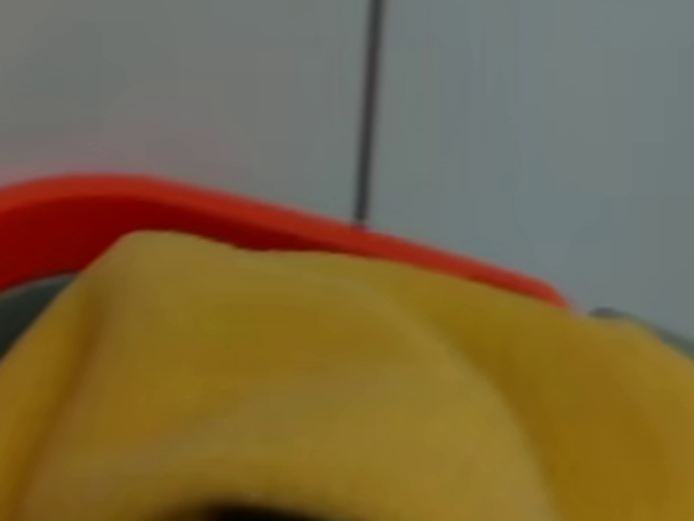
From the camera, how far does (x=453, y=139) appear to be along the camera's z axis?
43.5cm

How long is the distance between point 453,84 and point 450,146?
0.023m

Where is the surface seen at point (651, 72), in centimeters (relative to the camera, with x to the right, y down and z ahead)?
(9.8, -6.1, 45.8)

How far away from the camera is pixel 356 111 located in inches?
15.87

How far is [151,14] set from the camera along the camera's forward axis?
35.0cm

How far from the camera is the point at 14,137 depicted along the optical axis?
1.144 ft

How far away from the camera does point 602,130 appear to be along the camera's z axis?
463 millimetres

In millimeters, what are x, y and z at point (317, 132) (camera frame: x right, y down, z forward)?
(-8, -37, 400)

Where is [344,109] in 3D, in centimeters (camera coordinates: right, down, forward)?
(-0.1, -4.3, 40.0)

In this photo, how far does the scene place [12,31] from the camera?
0.332 metres

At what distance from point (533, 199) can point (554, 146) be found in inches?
0.79

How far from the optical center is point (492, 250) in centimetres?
47.1

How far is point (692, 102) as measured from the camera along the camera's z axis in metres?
0.475

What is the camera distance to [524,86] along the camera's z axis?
43.6 cm
